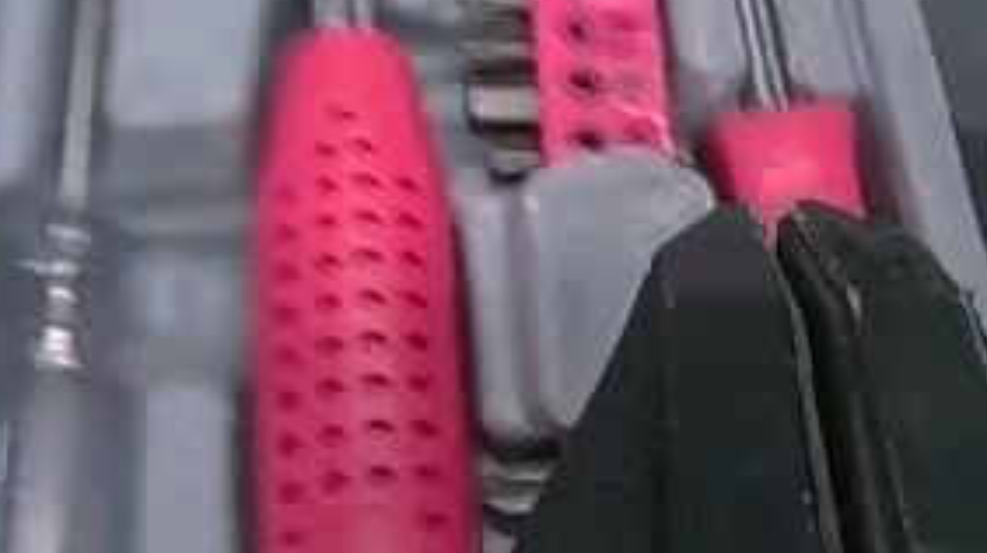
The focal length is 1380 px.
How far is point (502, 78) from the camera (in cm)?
15.6
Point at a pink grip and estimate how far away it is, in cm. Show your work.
Position in the image: (365, 523)
Opposite edges: (253, 492), (474, 488)
Size in the image = √((474 − 253)² + (492 − 488)²) = 221 px
Physical size ≈ 2.0 cm
Depth = focal length × physical size / size in the image = 1380 × 2.0 / 221 = 12.5 cm
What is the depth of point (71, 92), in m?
0.147
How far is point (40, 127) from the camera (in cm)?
14.4
